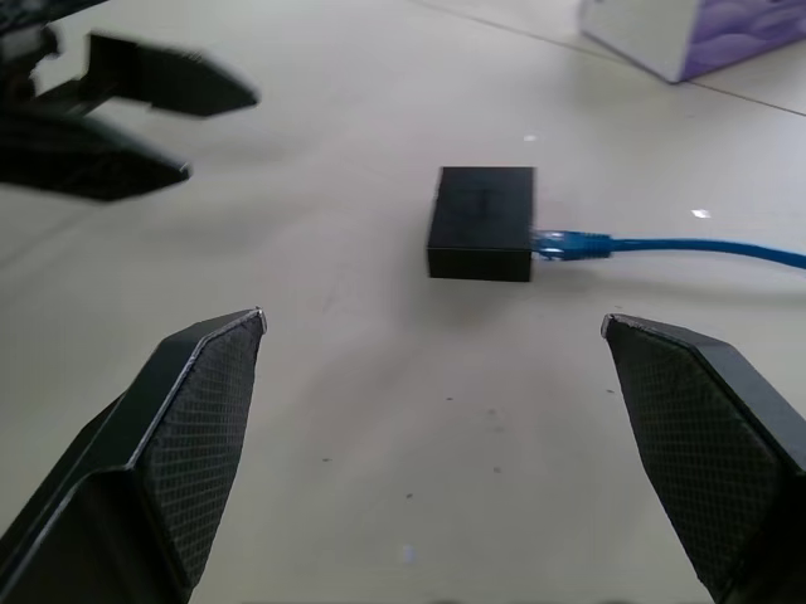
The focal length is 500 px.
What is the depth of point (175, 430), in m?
0.064
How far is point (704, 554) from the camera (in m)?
0.069
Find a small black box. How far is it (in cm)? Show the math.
Pixel: (480, 239)
Opposite edges: (432, 221), (532, 225)
Size in the image = √((532 − 432)² + (225 − 221)²) = 100 px
Physical size ≈ 3.8 cm
Distance = focal length × physical size / size in the image = 500 × 3.8 / 100 = 19.0 cm
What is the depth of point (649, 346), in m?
0.084
